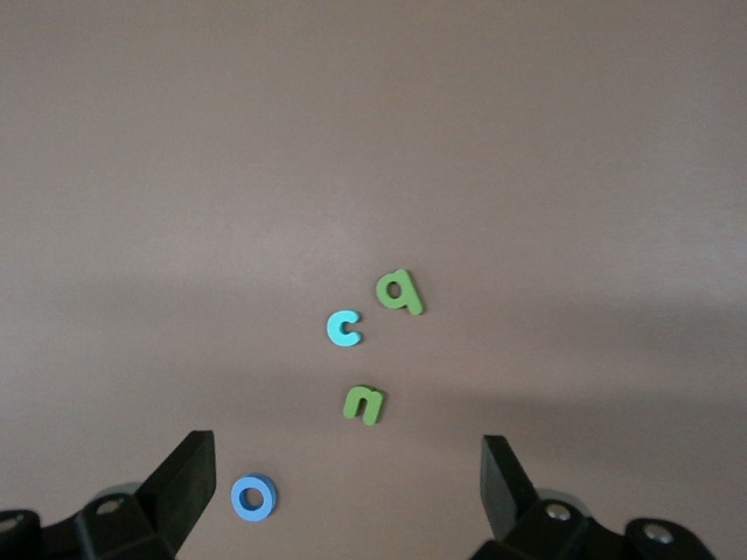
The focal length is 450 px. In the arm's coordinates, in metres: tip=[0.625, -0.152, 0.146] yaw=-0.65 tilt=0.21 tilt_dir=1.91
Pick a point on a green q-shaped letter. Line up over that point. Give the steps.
Green q-shaped letter: at (399, 291)
Going straight down, the gripper lands at: (401, 380)
Error right in the picture: about 0.000 m
Error up in the picture: about 0.061 m
Picture right, in the arm's axes = (cos(yaw), sin(yaw)) = (cos(-0.65), sin(-0.65)) = (0.796, -0.605)
Picture up, in the arm's axes = (-sin(yaw), cos(yaw)) = (0.605, 0.796)
Move = error right * picture right + error up * picture up = 0.000 * (0.796, -0.605) + 0.061 * (0.605, 0.796) = (0.037, 0.049) m
Target = tip + move = (0.625, -0.152) + (0.037, 0.049) = (0.662, -0.103) m
Length of the move = sqrt(0.037^2 + 0.049^2) = 0.061 m
Already lined up (within 0.02 m)? 0.061 >= 0.02, so no
